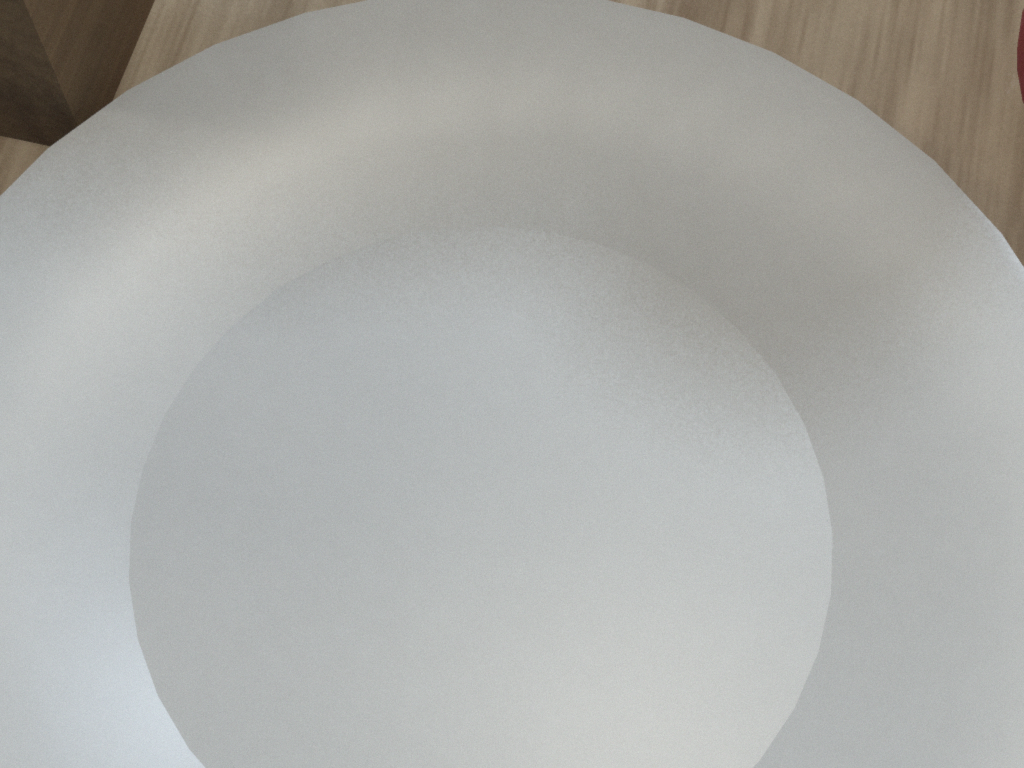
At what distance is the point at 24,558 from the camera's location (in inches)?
11.37

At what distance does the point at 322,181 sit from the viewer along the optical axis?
1.059 ft

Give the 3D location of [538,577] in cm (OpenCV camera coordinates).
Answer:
(0.5, 3.4, 29.3)

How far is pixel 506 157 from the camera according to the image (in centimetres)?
32.5

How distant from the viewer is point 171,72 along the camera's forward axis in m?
0.324

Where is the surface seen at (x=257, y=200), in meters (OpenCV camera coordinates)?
(-0.049, -0.035, 0.320)

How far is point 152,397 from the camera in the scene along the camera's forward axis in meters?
0.307

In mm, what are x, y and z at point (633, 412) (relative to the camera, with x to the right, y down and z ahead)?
(23, 5, 307)

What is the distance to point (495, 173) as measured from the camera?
0.325 meters

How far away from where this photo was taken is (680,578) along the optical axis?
0.293 meters

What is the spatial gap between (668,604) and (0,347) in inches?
5.10

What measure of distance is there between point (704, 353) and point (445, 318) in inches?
1.95

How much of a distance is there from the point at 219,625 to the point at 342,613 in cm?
2.2

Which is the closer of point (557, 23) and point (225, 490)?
point (225, 490)

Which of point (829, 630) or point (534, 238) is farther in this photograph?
point (534, 238)

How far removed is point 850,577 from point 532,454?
0.061 meters

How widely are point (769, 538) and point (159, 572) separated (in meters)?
0.109

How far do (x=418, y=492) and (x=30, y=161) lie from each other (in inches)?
4.31

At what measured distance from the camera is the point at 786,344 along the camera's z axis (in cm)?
31.1

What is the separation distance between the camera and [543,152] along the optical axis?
0.325 metres

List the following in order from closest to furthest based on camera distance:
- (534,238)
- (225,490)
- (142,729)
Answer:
(142,729), (225,490), (534,238)

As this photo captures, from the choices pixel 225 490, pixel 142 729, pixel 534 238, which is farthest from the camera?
pixel 534 238
